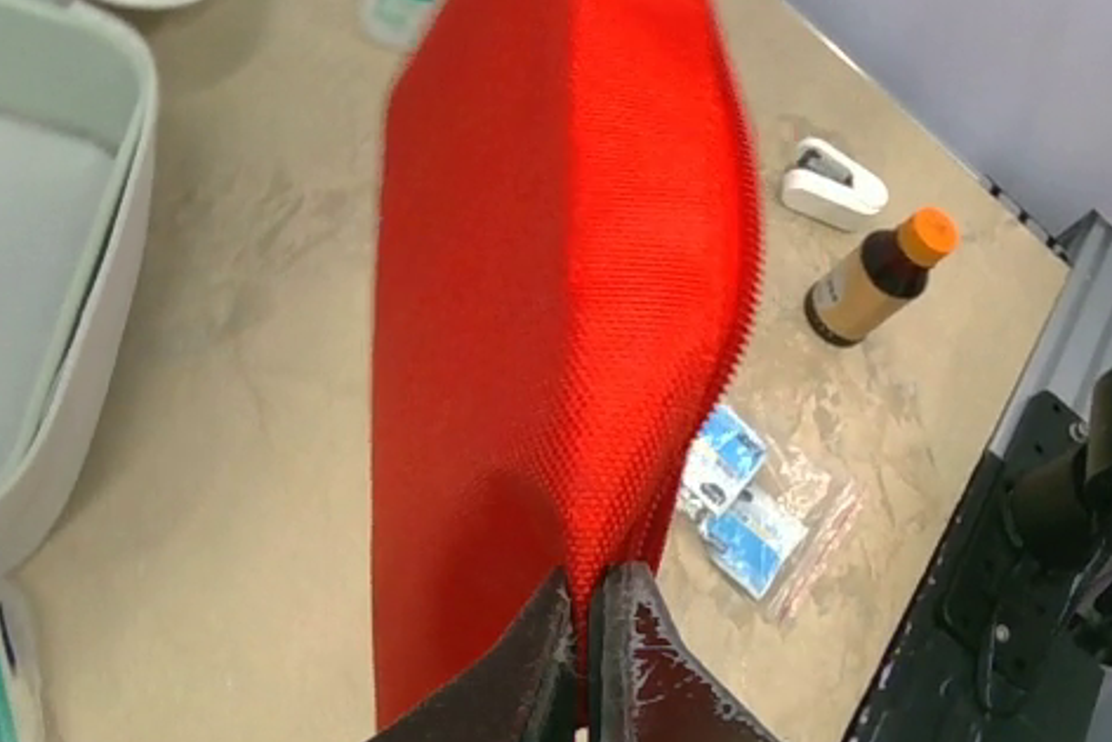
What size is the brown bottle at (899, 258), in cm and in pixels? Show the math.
Physical span ≈ 10.3 cm
Endpoints: (817, 334), (945, 216)
Apparent span = √((945 - 817)² + (334 - 216)²) = 174 px
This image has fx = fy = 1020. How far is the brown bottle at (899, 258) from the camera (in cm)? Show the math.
Depth = focal length × physical span / apparent span = 1020 × 10.3 / 174 = 60.4 cm
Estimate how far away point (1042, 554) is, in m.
0.581
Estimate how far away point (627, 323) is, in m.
0.143
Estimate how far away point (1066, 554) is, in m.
0.571
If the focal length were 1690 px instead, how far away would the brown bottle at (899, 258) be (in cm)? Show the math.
Depth = focal length × physical span / apparent span = 1690 × 10.3 / 174 = 100.0 cm
